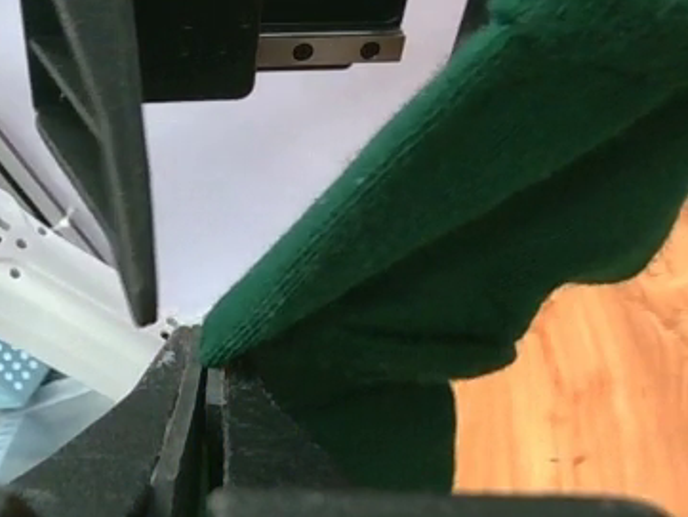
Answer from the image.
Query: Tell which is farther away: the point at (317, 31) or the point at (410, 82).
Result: The point at (410, 82)
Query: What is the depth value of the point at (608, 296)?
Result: 24.3 inches
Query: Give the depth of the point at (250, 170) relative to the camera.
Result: 29.1 inches
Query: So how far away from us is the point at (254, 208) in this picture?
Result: 30.2 inches
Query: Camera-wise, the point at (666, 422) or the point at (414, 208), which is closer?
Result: The point at (414, 208)
